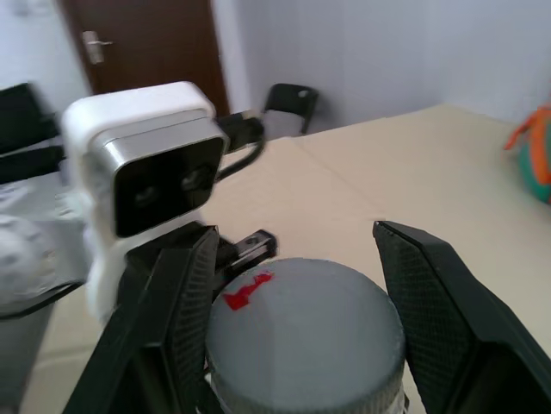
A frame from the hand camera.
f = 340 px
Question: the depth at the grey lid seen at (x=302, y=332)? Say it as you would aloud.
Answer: Eight centimetres.

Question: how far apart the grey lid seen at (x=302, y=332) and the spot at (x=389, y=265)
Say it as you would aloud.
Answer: Three centimetres.

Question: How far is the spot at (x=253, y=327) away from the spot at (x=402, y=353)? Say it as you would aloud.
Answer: Three centimetres.

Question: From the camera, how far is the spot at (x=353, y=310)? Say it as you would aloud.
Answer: Eight centimetres.

